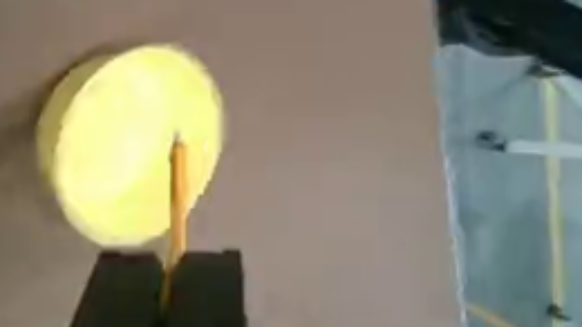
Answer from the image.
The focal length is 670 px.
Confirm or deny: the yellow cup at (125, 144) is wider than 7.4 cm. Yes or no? yes
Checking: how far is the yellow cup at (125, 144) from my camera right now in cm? 43.5
